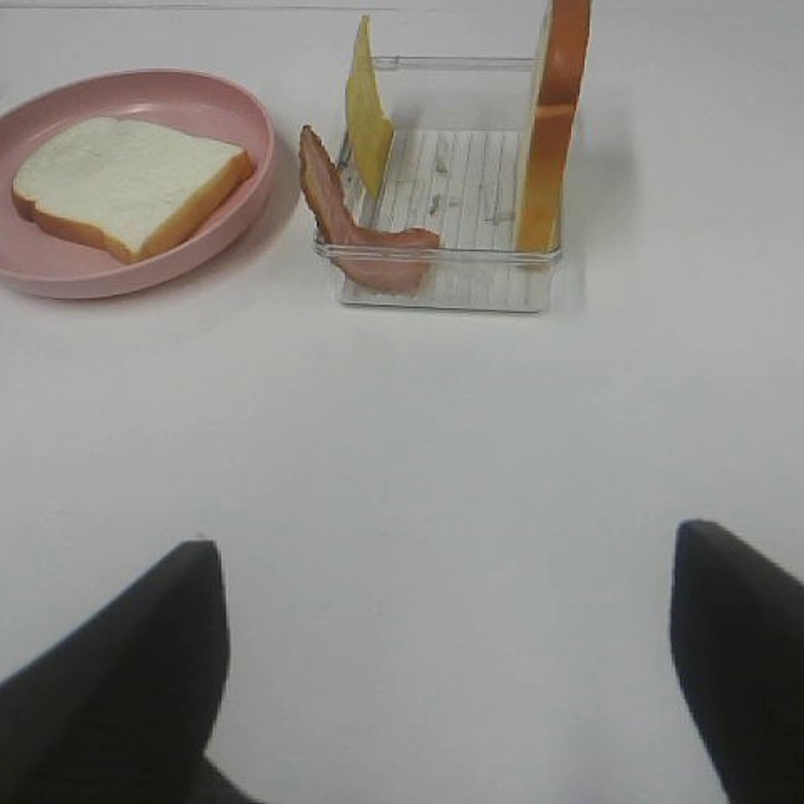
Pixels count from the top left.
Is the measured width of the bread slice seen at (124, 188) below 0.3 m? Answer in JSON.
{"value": true}
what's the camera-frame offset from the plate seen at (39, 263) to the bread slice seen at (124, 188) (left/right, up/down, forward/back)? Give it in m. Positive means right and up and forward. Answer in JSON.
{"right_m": 0.047, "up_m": 0.047, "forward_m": 0.011}
